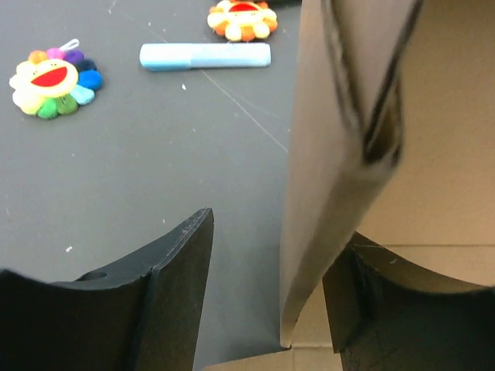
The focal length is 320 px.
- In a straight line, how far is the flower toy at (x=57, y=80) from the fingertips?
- ~23.3 centimeters
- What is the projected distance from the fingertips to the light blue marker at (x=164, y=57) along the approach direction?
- ~18.2 centimeters
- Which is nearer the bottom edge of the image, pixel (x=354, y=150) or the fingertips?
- the fingertips
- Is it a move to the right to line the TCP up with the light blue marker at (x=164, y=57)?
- no
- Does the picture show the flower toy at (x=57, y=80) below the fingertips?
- no
